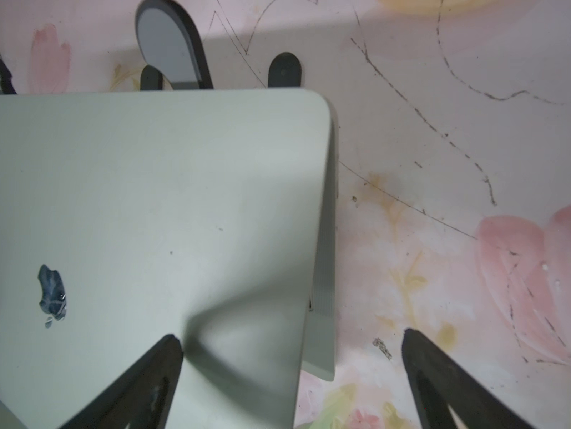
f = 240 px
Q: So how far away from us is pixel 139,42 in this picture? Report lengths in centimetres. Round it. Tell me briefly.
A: That's 10 cm.
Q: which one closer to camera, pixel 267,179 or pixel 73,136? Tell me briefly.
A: It's pixel 267,179.
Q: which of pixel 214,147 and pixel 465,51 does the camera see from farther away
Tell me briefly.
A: Probably pixel 465,51.
